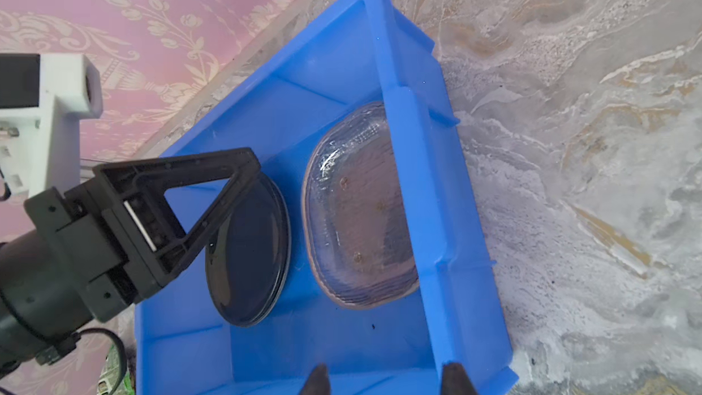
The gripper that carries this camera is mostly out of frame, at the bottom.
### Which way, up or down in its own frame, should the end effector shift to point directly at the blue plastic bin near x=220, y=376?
Down.

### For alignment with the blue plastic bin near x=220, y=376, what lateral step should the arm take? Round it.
18 centimetres to the left.

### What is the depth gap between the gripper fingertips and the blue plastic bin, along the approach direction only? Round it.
22 centimetres.

